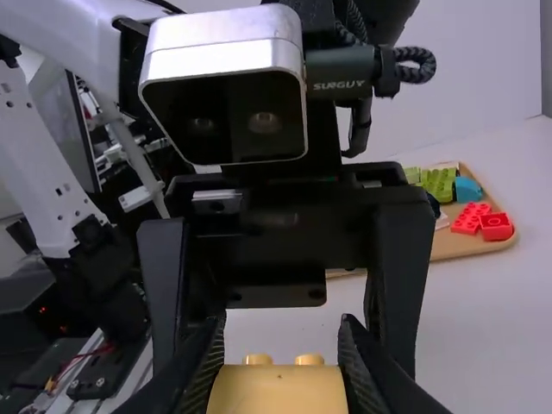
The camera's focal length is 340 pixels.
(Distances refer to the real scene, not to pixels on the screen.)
The distance of the spot at pixel [343, 182] from the spot at pixel [234, 62] is about 7 cm.
The spot at pixel [98, 32] appears at a camera distance of 20 cm.
A string stretched from the spot at pixel [51, 209] to the spot at pixel [178, 90] would measure 33 cm.
Between the spot at pixel [509, 172] and the spot at pixel [234, 62], the one that comes first in depth is the spot at pixel [234, 62].
